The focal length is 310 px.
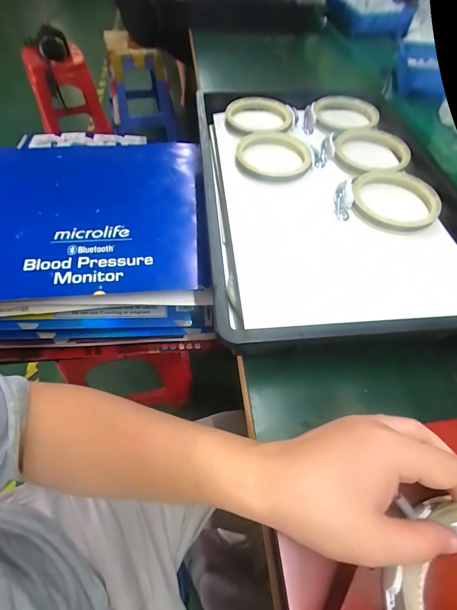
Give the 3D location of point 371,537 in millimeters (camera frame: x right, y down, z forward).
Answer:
(84, 136, 181)

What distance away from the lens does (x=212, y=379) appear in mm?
1085

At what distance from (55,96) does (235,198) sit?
1.375m

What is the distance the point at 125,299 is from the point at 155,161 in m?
0.300

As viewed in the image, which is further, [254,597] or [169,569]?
[254,597]

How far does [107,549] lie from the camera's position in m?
0.407

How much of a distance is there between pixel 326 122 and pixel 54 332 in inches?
24.13

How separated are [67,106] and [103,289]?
1.565 metres

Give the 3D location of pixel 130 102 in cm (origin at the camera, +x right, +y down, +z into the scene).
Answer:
(-55.5, -114.3, 174.5)

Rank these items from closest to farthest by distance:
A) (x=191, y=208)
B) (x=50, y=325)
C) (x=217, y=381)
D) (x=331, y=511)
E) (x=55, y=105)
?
(x=331, y=511) < (x=50, y=325) < (x=191, y=208) < (x=217, y=381) < (x=55, y=105)

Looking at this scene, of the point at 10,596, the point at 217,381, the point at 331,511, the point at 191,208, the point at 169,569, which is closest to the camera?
the point at 331,511

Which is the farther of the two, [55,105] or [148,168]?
[55,105]

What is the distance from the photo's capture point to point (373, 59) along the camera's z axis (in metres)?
1.137

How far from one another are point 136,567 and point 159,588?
3.9cm

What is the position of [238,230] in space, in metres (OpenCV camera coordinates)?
(0.019, -0.142, 0.588)

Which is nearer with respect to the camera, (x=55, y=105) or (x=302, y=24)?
(x=302, y=24)

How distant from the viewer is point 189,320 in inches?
20.85

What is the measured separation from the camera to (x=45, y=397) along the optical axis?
277 millimetres

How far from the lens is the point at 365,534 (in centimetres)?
18.1

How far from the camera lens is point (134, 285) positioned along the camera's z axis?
0.463 meters

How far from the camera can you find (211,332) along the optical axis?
536mm

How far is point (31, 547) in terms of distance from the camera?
0.352 metres

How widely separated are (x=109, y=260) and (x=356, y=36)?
1250 mm
